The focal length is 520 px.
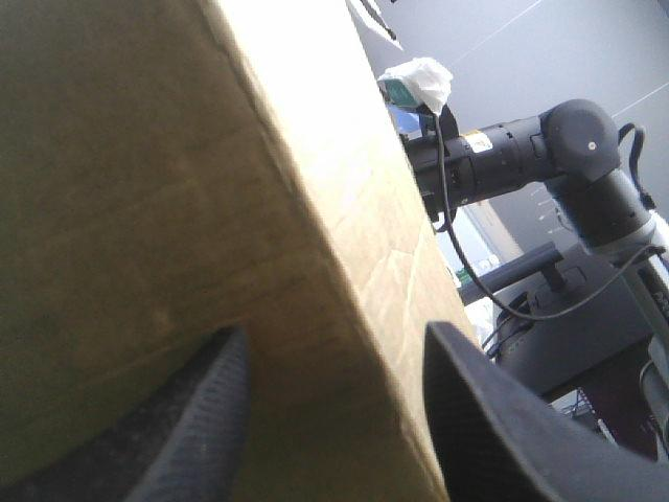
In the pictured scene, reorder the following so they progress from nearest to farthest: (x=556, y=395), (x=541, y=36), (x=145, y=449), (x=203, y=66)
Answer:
1. (x=145, y=449)
2. (x=203, y=66)
3. (x=556, y=395)
4. (x=541, y=36)

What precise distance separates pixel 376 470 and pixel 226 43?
100 mm

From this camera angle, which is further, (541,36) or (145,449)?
(541,36)

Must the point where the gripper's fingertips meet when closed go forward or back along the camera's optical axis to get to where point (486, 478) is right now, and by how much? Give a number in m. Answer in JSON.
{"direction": "back", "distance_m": 0.041}

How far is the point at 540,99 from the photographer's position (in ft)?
10.968

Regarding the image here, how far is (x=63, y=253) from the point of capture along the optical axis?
0.372 ft

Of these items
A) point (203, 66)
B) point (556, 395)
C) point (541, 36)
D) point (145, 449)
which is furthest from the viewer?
point (541, 36)

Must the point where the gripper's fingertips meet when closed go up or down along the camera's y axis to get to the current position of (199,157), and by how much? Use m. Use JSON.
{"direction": "up", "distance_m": 0.045}

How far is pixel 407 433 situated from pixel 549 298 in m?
0.879

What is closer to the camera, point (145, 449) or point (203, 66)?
point (145, 449)

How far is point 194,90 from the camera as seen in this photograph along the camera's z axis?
0.332ft

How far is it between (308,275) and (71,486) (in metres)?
0.058

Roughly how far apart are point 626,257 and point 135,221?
1.544 feet

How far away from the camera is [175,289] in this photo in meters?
0.114

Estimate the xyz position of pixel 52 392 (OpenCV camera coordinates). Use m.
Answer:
(-0.066, 0.040, 0.123)

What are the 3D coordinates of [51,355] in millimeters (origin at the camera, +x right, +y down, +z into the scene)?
(-64, 30, 121)

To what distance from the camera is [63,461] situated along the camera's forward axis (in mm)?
69

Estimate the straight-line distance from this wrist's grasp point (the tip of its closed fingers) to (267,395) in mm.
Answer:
18

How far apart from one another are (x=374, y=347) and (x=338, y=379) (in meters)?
0.011

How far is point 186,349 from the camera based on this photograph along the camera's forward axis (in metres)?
0.117

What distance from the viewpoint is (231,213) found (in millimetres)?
107

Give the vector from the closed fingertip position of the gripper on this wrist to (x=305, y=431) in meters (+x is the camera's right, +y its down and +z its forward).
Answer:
(-0.007, 0.017, 0.002)

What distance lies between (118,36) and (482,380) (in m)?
0.093

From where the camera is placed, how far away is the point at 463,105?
3.392 meters

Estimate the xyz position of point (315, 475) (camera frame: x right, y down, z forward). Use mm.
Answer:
(-4, 61, 126)

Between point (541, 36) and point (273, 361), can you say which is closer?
point (273, 361)

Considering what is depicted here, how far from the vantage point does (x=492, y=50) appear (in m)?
3.302
